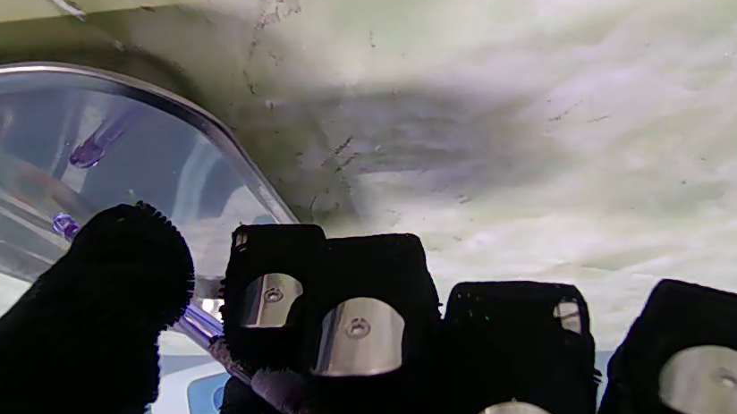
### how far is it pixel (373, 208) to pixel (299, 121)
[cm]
About 5.0 cm.

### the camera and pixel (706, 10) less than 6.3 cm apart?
no

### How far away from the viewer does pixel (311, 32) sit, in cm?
9.4 cm or so.

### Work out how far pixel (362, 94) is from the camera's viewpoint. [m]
About 0.109 m from the camera.

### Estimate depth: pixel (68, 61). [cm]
Pixel (68, 61) sits about 10.3 cm away.

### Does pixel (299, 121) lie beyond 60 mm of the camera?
yes

